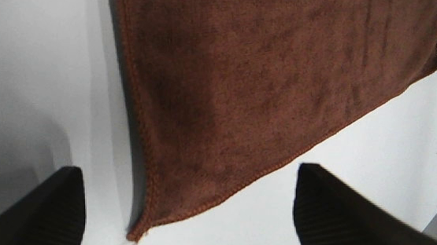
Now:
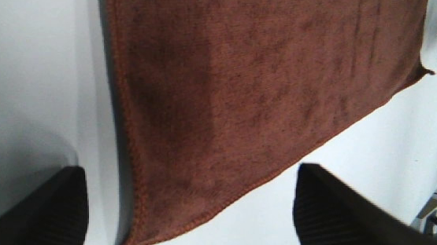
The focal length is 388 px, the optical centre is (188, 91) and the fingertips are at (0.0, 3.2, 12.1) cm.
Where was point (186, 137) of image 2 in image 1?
[195, 122]
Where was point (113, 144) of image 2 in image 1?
[126, 128]
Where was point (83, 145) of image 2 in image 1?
[97, 128]
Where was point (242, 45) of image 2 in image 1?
[248, 33]
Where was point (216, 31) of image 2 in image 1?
[222, 19]
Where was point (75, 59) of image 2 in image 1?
[87, 46]
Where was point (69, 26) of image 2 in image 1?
[80, 15]
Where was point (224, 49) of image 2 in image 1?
[230, 37]
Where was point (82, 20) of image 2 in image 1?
[92, 8]
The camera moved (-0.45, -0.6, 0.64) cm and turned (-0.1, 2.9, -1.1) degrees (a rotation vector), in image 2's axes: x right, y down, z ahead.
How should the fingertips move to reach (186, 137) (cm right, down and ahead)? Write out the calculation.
Match in image 1: (195, 122)
Lens distortion: small
With the camera's turn undone = (195, 122) rotated by (0.1, -2.9, 1.1) degrees = (175, 121)
Parallax in y = 121 - 137 = -16 px
Pixels from centre = 121 - 91 = 30 px
Depth = (focal length × move down - pixels from centre × move ahead) / parallax = (388 × (-0.6) - 30 × 0.64) / (-16) = (-232.8 - 19.2) / (-16) = -252 / (-16) = 15.8 cm
Right of the camera = (x - centre x) × depth / focal length = (186 - 188) × 15.8 / 388 = -0.1 cm
Down from the camera = (y - centre y) × depth / focal length = (137 - 91) × 15.8 / 388 = 1.9 cm
Offset = (right, down, depth) - fingertips = (-0.1, 1.9, 15.8) - (0.0, 3.2, 12.1) = (-0.1, -1.3, 3.7) cm
Between the fingers? no
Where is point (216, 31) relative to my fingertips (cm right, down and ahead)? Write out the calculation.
Match in image 1: (222, 19)
Lens distortion: small
With the camera's turn undone = (222, 19) rotated by (0.1, -2.9, 1.1) degrees = (204, 19)
Parallax in x = 204 - 216 = -12 px
Pixels from centre = 204 - 188 = 16 px
Depth = (focal length × move right - pixels from centre × move ahead) / parallax = (388 × (-0.45) - 16 × 0.64) / (-12) = (-174.6 - 10.24) / (-12) = -184.84 / (-12) = 15.4 cm
Right of the camera = (x - centre x) × depth / focal length = (216 - 188) × 15.4 / 388 = 1.1 cm
Down from the camera = (y - centre y) × depth / focal length = (31 - 91) × 15.4 / 388 = -2.4 cm
Offset = (right, down, depth) - fingertips = (1.1, -2.4, 15.4) - (0.0, 3.2, 12.1) = (1.1, -5.6, 3.3) cm
Between the fingers? no
